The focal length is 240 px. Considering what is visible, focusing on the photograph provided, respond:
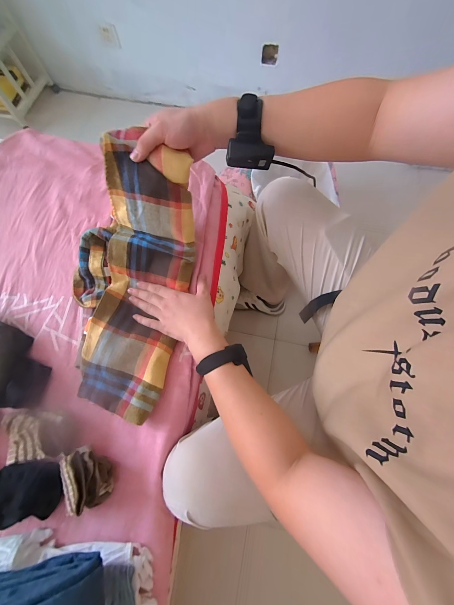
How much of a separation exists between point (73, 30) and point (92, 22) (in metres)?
0.108

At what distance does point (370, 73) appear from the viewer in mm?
1204

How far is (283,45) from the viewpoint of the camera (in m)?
1.086

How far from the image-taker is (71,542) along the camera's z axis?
38.7 cm

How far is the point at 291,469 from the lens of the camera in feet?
0.936

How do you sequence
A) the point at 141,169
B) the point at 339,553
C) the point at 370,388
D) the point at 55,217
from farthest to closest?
the point at 55,217 > the point at 141,169 > the point at 370,388 > the point at 339,553

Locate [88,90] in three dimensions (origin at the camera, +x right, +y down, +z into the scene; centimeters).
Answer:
(-80.0, -122.9, 140.1)

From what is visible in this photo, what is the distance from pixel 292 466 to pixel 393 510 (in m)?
0.115

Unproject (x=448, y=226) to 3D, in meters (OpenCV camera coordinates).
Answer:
(0.224, -0.077, 0.245)

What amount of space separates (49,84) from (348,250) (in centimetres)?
189.1

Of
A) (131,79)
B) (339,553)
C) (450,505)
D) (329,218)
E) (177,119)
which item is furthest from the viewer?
(131,79)

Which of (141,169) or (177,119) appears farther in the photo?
(141,169)

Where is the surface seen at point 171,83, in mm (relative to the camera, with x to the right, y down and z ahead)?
(-296, -1176, 1299)

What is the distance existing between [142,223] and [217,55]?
1240 millimetres

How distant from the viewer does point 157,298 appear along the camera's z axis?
1.577 feet

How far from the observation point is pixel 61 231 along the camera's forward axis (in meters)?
0.549

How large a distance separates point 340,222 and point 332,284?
128mm

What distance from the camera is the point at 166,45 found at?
1133 mm

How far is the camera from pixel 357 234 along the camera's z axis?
498mm

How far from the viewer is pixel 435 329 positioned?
24.3 centimetres

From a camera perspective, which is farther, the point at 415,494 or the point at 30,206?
the point at 30,206

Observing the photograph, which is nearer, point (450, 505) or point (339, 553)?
point (450, 505)

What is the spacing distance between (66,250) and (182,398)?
16.31 inches
